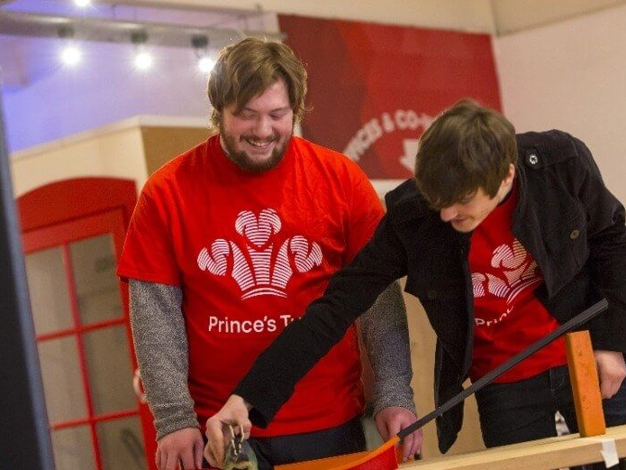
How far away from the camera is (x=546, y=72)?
25.7 ft

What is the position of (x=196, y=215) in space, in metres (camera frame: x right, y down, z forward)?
(-0.25, -0.04, 2.42)

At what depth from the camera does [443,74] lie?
7.80 meters

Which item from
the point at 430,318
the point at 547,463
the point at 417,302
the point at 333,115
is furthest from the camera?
the point at 333,115

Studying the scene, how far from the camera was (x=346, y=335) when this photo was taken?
99.4 inches

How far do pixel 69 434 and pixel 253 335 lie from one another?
3191mm

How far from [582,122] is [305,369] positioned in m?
5.83

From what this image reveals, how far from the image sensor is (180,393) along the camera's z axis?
2359 mm

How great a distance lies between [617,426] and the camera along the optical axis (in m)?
2.29

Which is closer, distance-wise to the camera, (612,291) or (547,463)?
(547,463)

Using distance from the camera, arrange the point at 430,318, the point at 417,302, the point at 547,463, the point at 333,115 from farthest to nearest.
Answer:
the point at 333,115, the point at 417,302, the point at 430,318, the point at 547,463

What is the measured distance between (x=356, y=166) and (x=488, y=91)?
5.58 meters

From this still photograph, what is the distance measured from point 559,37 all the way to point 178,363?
5934 millimetres

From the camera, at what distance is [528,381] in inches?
91.4

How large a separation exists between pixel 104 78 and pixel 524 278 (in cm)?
580

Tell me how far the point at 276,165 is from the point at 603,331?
2.54 feet

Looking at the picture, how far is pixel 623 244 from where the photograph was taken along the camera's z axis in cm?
232

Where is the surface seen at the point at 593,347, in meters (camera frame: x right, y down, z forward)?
(0.58, 0.23, 2.30)

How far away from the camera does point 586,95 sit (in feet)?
25.0

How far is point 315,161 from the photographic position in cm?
254

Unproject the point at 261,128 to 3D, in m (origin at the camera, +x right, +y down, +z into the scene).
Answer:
(-0.11, -0.22, 2.32)

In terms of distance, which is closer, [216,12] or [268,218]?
[268,218]

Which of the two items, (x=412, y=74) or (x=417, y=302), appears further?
(x=412, y=74)
